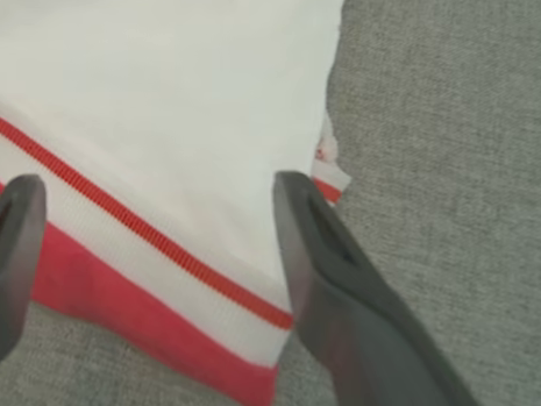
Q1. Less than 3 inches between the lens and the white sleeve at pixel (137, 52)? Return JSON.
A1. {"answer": false}

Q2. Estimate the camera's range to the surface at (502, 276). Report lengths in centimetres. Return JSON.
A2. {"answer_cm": 15.8}

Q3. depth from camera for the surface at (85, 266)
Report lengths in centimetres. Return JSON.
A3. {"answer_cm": 13.4}

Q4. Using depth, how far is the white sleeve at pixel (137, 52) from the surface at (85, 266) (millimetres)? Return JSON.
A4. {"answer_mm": 58}

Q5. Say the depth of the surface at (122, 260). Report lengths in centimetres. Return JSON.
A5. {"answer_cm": 13.5}

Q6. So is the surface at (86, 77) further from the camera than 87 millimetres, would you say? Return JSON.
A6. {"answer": true}

